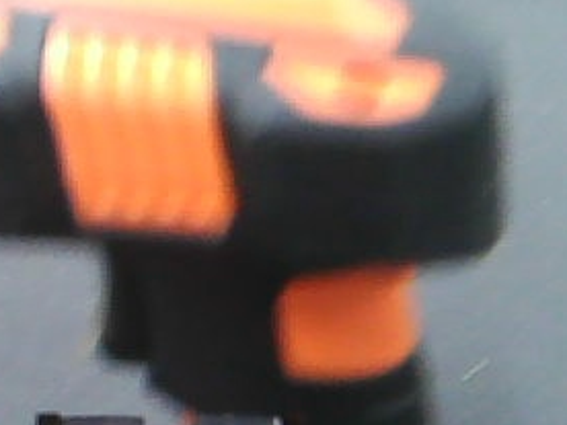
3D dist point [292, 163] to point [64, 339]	25.4 cm
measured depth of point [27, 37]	13.4 cm
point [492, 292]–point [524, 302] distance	1.2 cm
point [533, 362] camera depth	33.6 cm
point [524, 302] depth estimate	36.5 cm
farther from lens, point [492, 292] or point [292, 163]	point [492, 292]
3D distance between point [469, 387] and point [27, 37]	22.9 cm
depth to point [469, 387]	32.8 cm
